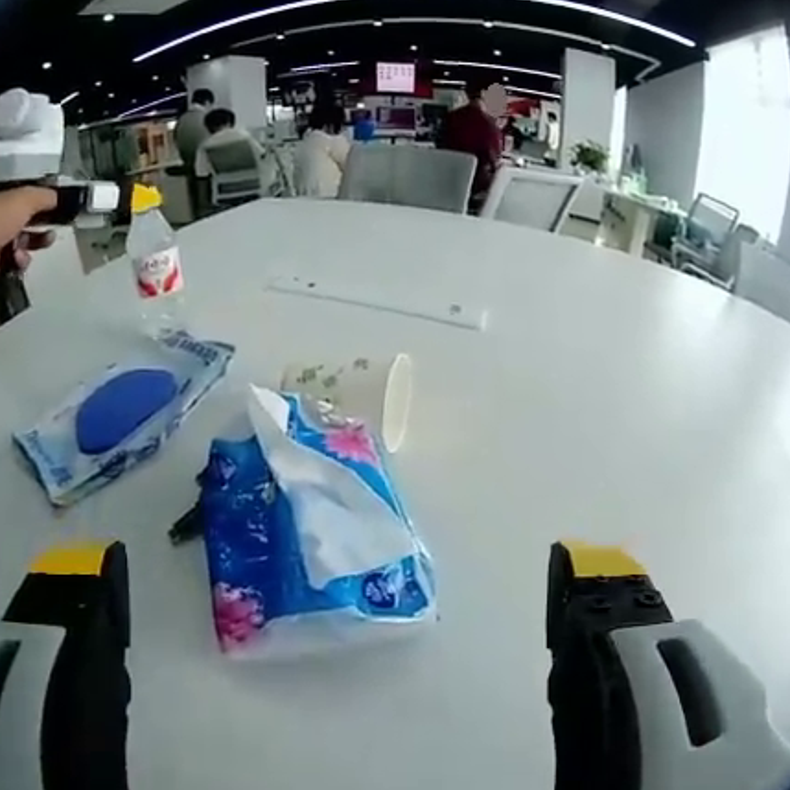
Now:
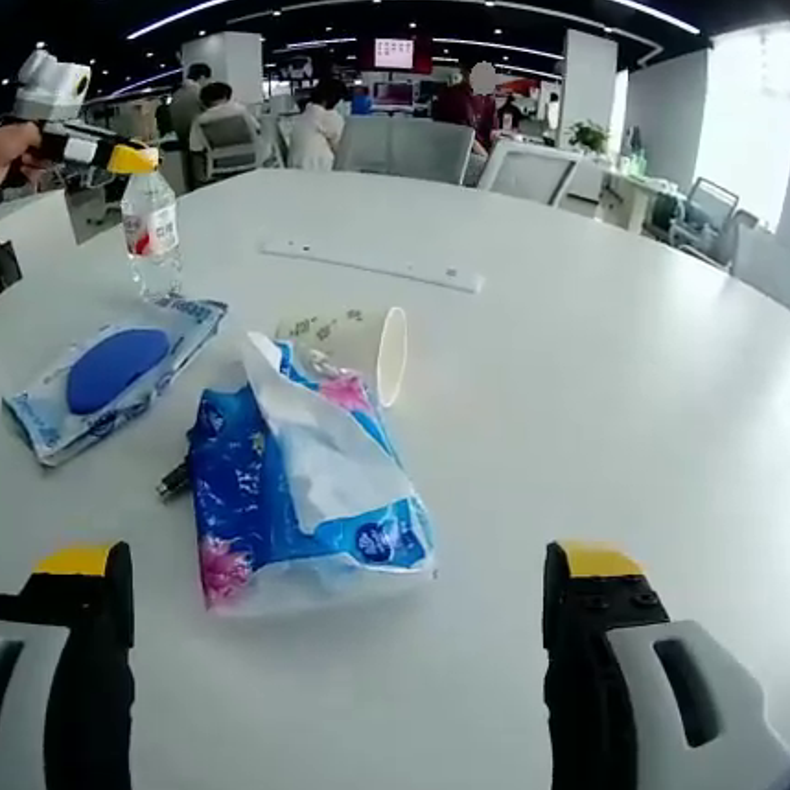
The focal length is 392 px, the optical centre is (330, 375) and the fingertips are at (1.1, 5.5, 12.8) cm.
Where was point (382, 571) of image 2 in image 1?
[387, 622]
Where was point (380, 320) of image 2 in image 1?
[386, 369]
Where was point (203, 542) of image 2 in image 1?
[216, 588]
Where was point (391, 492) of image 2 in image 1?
[396, 551]
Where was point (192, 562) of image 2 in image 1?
[205, 607]
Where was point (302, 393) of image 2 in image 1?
[310, 455]
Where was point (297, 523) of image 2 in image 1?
[307, 578]
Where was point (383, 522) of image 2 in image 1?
[389, 571]
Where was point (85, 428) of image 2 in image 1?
[96, 469]
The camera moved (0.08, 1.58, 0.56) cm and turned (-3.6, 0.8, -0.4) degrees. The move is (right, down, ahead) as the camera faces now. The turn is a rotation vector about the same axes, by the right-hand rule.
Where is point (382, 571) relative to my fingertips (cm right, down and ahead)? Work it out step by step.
In image 1: (387, 622)
Lens distortion: too large to triangulate
Estimated depth ≈ 13.4 cm
Right of the camera ≈ 1.9 cm
Down from the camera ≈ 7.4 cm
Offset = (right, down, depth) − fingertips = (1.9, 7.4, 13.4) − (1.1, 5.5, 12.8) = (0.8, 1.9, 0.6) cm
Between the fingers? no
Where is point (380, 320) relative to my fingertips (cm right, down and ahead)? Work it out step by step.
In image 1: (386, 369)
Lens distortion: small
Corrected for the turn = (386, 369) rotated by (3.6, -0.8, 0.4) degrees = (381, 345)
Disparity in y = 345 − 320 = 25 px
Pixels from centre = 345 − 375 = -30 px
Depth = (focal length × move down − pixels from centre × move ahead) ÷ disparity = (392 × 1.58 − (-30) × 0.56) ÷ 25 = (619.36 − (-16.8)) ÷ 25 = 636.16 ÷ 25 = 25.4 cm
Right of the camera = (x − centre x) × depth ÷ focal length = (380 − 330) × 25.4 ÷ 392 = 3.2 cm
Down from the camera = (y − centre y) × depth ÷ focal length = (320 − 375) × 25.4 ÷ 392 = -3.6 cm
Offset = (right, down, depth) − fingertips = (3.2, -3.6, 25.4) − (1.1, 5.5, 12.8) = (2.1, -9.1, 12.6) cm
Between the fingers? no
